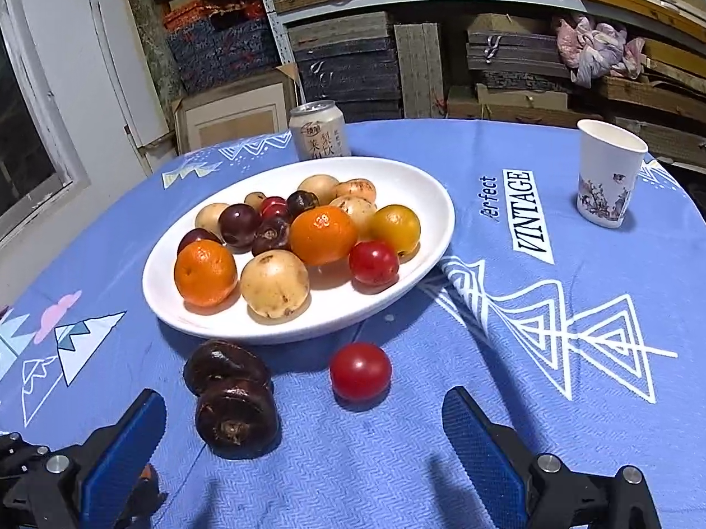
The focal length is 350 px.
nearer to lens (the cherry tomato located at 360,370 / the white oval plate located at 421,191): cherry tomato
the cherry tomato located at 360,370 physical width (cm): 3.1
